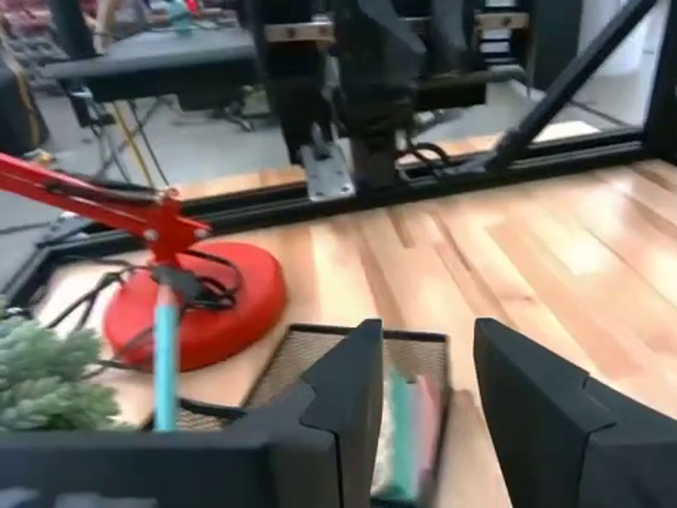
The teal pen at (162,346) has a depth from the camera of 190mm.
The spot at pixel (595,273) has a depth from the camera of 374mm.
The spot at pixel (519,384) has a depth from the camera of 74mm.
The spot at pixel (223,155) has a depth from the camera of 2874mm.
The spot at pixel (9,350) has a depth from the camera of 199mm.
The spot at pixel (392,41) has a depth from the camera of 238mm.
